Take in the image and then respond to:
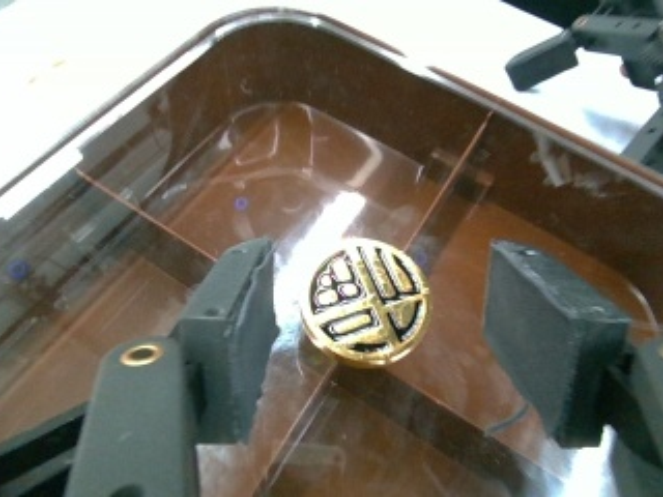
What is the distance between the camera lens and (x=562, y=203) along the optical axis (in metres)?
0.21

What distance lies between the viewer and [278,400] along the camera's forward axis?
7.20 inches

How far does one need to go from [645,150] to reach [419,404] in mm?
151

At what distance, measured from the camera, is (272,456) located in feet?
0.57

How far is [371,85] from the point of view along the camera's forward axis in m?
0.22

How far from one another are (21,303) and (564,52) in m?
0.31

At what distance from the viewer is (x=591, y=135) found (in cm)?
26.9

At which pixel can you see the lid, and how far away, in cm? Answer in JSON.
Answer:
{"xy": [214, 177], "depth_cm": 23.3}

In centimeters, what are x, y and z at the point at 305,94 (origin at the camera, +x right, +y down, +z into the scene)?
(-1.4, -8.6, 25.2)

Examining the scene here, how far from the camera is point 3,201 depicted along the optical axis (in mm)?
160

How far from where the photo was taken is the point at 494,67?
30.1 centimetres

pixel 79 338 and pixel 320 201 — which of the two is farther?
pixel 320 201

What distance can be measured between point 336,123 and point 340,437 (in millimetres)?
165

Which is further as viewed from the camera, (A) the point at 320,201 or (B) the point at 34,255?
(A) the point at 320,201

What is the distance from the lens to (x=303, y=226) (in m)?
0.22

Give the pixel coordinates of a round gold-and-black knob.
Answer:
[365, 303]

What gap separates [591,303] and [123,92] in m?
0.18

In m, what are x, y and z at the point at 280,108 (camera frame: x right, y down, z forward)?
(-0.029, -0.080, 0.258)
